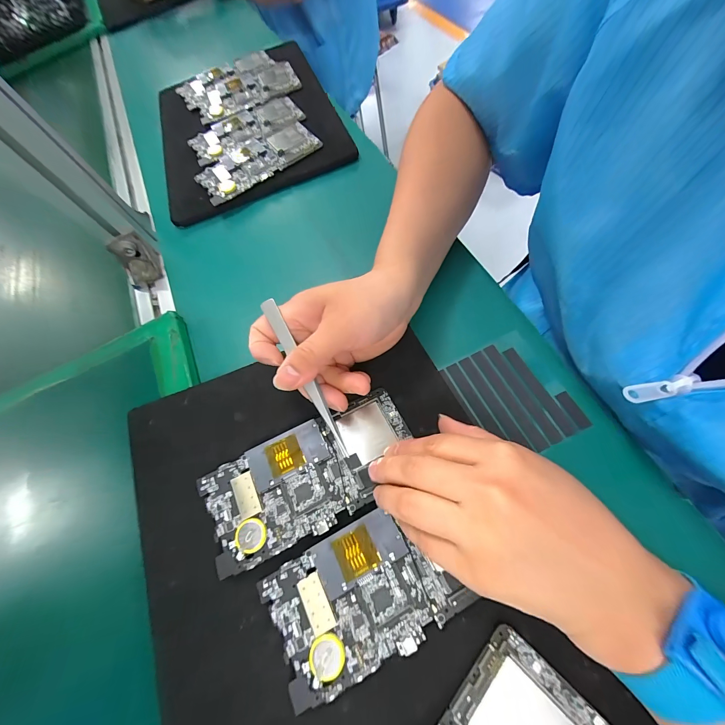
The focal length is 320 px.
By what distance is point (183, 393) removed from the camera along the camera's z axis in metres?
0.27

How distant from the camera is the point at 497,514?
14.5 centimetres

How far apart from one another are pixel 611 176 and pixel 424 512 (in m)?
0.22

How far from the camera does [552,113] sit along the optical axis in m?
0.22

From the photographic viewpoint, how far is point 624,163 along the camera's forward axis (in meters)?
0.18

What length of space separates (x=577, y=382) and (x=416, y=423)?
0.13m

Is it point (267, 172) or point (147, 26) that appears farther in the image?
point (147, 26)

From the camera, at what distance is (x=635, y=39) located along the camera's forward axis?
6.02 inches

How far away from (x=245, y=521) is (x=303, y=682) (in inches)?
3.74

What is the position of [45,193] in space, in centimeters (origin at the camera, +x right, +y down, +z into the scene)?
(-30.0, -16.0, 29.9)

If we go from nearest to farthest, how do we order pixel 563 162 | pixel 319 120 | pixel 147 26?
pixel 563 162 < pixel 319 120 < pixel 147 26

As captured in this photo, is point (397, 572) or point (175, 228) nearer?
point (397, 572)

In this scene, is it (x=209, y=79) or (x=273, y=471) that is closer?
(x=273, y=471)

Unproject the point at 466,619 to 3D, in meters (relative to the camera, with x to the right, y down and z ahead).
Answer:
(0.064, 0.157, 0.192)

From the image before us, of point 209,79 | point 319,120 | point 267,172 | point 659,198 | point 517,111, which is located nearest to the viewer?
point 659,198

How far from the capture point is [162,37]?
2.307ft

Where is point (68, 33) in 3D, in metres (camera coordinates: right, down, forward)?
(-0.654, -0.732, 0.701)

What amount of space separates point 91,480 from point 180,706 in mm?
885

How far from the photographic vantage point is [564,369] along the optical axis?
0.847 ft

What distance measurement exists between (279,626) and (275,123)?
0.55 m

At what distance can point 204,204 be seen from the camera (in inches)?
15.26

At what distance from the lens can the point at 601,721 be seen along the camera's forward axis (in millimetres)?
168

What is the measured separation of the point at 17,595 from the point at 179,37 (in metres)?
1.28
